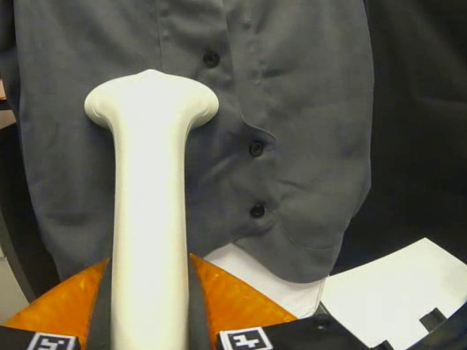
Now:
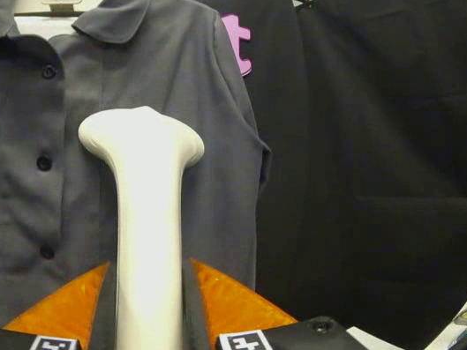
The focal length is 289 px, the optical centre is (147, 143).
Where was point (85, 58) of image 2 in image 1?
out of view
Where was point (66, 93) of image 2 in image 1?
out of view
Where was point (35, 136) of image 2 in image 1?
out of view
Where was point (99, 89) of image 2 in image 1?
out of view
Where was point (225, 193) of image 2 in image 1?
[344, 22]
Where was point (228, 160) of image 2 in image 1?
out of view
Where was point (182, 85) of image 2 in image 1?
out of view
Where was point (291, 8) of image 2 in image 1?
out of view
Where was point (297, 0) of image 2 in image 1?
out of view
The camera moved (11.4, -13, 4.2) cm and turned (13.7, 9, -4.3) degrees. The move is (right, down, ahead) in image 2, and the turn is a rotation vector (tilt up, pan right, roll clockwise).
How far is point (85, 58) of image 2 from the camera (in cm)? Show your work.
In image 1: out of view, so can't triangulate
Estimated depth ≈ 26.5 cm
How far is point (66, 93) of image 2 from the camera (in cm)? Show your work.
In image 1: out of view, so can't triangulate
Estimated depth ≈ 25.4 cm
